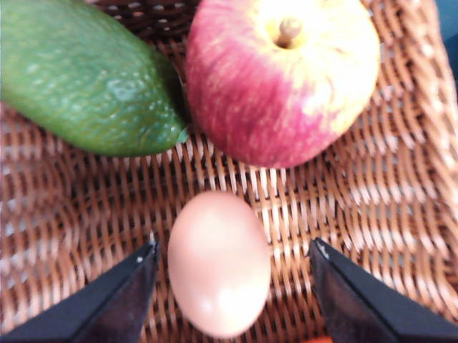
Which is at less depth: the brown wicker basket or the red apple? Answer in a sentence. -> In the depth comparison of the brown wicker basket and the red apple, the closer one is the red apple.
